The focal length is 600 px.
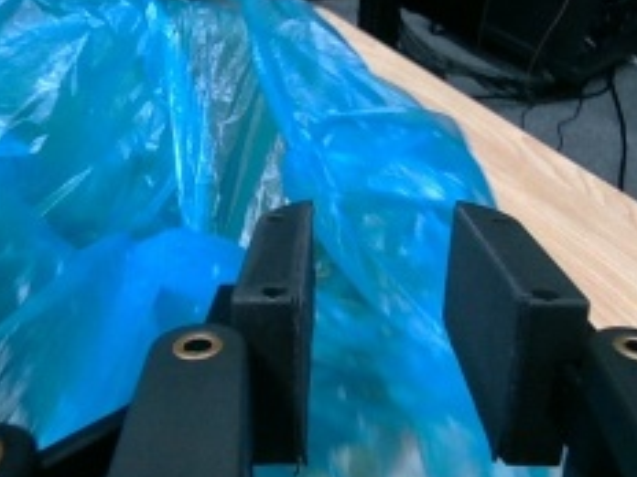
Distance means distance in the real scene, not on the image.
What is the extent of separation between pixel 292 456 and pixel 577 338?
39 millimetres

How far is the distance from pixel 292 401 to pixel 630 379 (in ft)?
0.127

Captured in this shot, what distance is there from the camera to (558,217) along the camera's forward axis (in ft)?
1.493

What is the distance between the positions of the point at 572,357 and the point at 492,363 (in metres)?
0.011

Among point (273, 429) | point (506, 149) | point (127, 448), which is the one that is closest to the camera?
point (127, 448)

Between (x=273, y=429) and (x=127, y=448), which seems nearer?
(x=127, y=448)

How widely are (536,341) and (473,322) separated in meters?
0.018

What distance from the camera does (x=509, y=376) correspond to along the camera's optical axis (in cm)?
7.4

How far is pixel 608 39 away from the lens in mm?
1697

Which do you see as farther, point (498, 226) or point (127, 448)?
point (498, 226)

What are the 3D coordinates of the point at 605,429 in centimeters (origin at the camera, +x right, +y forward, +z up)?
(3.0, 6.2, -2.0)

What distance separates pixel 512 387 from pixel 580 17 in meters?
1.616

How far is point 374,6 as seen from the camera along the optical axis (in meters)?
1.609

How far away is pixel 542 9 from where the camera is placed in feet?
4.747

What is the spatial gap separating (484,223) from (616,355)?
33 mm

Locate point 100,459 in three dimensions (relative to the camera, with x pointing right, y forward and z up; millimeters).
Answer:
(-23, 63, -23)

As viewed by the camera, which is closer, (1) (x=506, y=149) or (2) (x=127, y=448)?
(2) (x=127, y=448)

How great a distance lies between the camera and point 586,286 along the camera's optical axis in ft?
1.339

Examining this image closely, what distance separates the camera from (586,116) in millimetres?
1632

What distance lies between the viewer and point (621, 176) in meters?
1.451

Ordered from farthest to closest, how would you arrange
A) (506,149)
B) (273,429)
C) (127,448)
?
(506,149), (273,429), (127,448)

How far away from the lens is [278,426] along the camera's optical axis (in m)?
0.077

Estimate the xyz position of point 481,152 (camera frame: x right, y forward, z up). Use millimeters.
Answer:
(140, 508, 74)
